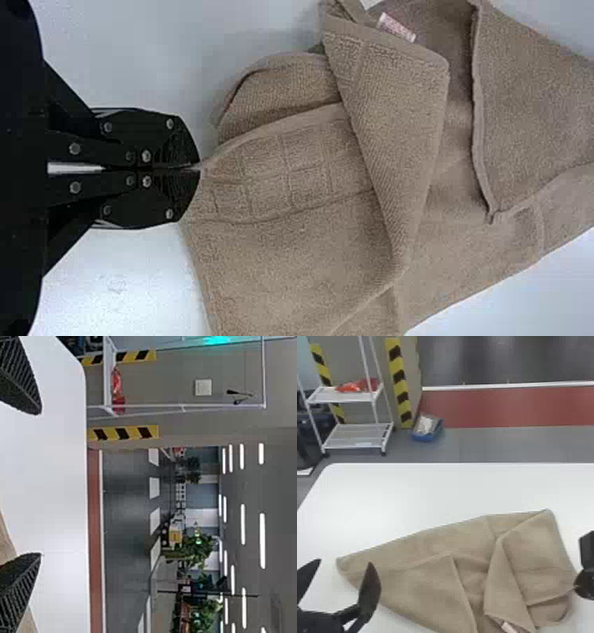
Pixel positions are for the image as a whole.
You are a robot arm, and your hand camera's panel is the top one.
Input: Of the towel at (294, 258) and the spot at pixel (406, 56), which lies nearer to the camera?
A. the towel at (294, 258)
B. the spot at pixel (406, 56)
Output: B
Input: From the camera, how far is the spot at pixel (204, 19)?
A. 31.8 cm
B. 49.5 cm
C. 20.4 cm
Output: C
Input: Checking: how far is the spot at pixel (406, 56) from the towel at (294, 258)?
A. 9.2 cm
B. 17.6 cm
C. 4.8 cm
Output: B
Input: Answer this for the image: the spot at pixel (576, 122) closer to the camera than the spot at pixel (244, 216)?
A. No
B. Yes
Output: A
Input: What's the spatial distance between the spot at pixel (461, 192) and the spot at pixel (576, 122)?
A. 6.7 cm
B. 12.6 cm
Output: B
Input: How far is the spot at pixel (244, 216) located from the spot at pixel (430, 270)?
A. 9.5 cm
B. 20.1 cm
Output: B
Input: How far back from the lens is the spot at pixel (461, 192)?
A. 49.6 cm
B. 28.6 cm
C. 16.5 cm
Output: B
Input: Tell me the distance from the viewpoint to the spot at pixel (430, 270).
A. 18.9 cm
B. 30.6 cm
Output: B
